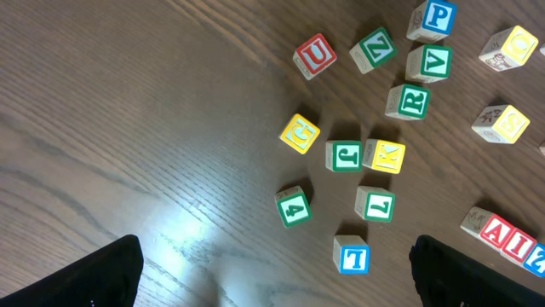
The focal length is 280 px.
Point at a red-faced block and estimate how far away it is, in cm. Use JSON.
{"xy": [496, 231], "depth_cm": 28.9}
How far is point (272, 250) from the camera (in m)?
0.310
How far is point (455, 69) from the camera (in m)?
0.302
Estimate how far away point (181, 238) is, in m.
0.304
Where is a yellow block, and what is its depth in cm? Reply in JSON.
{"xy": [388, 152], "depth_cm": 27.5}
